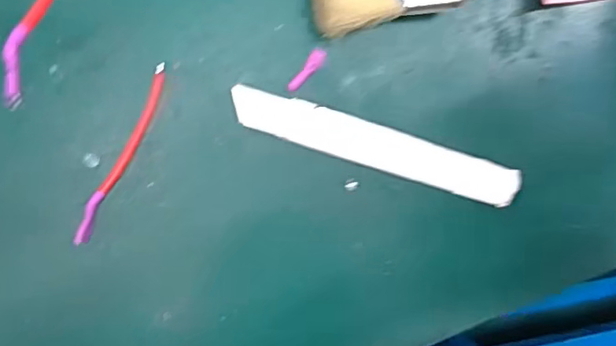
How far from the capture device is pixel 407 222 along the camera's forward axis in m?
0.301

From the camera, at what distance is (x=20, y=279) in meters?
0.271

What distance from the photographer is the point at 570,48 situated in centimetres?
30.6

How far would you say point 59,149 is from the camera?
0.890 ft

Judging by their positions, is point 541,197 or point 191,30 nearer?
point 191,30

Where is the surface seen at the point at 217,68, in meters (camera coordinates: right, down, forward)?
(-0.047, -0.054, 0.282)

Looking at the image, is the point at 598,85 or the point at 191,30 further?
the point at 598,85

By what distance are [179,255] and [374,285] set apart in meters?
0.106

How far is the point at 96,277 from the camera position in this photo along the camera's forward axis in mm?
276

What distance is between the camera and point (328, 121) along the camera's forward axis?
0.941ft

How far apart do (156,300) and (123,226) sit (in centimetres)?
4.2

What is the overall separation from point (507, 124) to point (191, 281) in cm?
19.2

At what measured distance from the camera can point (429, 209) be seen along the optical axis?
0.301 m

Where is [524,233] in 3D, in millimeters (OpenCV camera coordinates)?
(119, 33, 310)

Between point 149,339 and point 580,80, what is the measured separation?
0.272m

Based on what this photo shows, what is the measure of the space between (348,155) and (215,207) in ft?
0.247

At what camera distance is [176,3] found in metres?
0.278

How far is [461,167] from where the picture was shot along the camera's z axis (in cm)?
30.1

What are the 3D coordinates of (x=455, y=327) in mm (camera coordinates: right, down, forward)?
(81, 85, 305)

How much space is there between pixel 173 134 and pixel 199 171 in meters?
0.024
